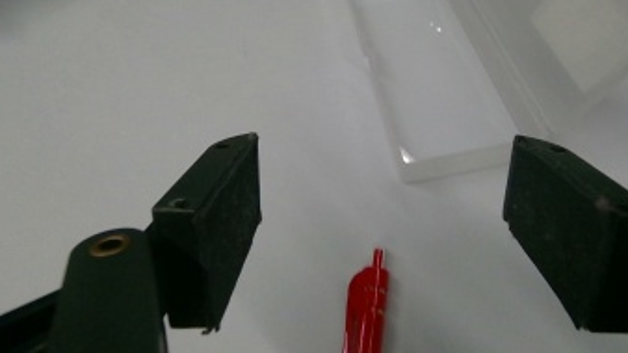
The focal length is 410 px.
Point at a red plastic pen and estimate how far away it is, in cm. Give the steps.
Location: (368, 301)
Edges: (349, 298), (386, 302)
Span in the image = sqrt((386 - 349)**2 + (302 - 298)**2) = 37 px
Actual span ~ 1.5 cm
Depth = focal length * actual span / span in the image = 410 * 1.5 / 37 = 16.6 cm
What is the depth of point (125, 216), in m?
0.204
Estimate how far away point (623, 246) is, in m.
0.067
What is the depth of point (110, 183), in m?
0.217
